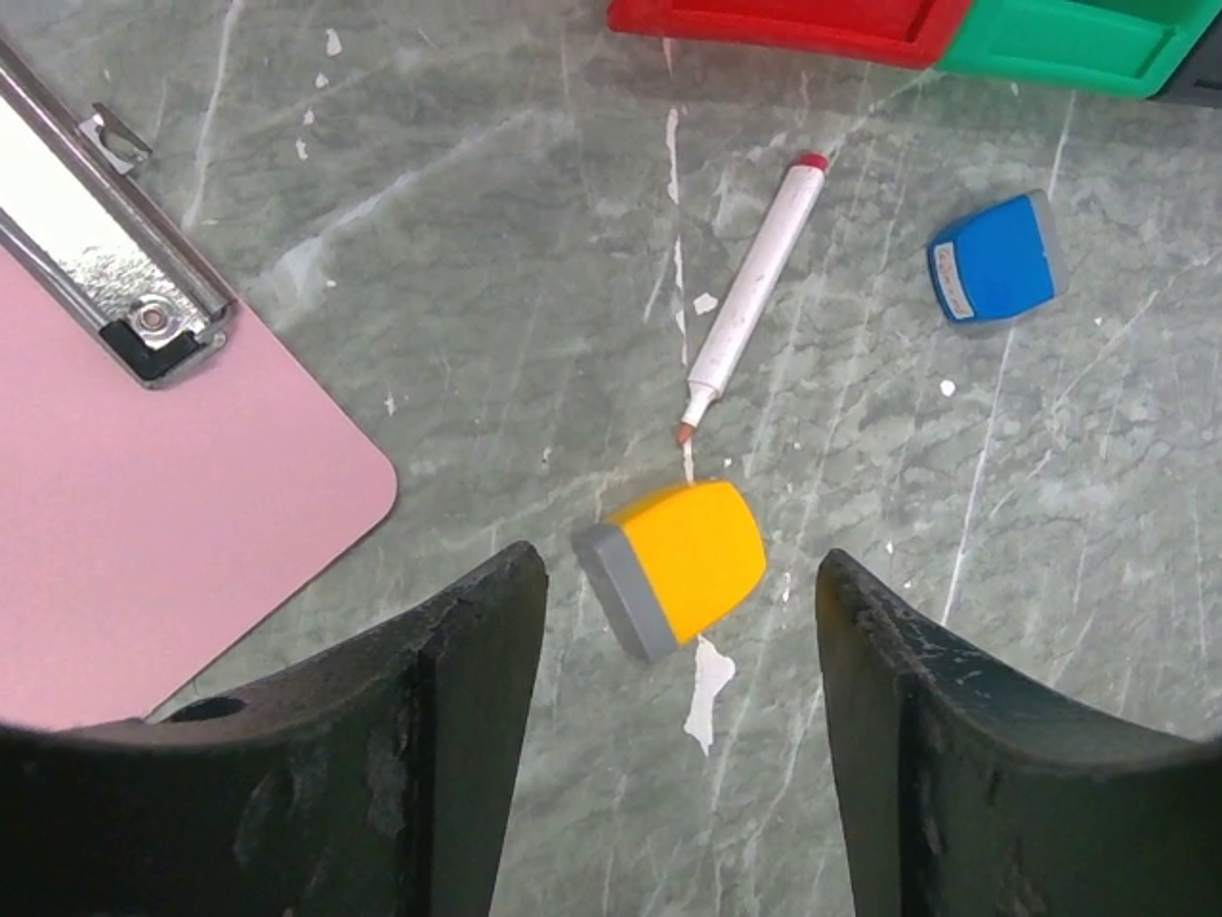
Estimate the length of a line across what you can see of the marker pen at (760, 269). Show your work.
Actual size ≈ 11.2 cm
Endpoints: (678, 442), (816, 153)
Size in the image = √((816 - 678)² + (442 - 153)²) = 320 px
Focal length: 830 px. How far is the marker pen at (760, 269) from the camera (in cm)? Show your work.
Depth = focal length · actual size / size in the image = 830 · 11.2 / 320 = 29.1 cm
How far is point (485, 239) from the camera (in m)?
0.241
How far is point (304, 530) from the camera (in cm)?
21.8
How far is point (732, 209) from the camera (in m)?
0.280
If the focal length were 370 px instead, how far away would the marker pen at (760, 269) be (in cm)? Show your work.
Depth = focal length · actual size / size in the image = 370 · 11.2 / 320 = 12.9 cm
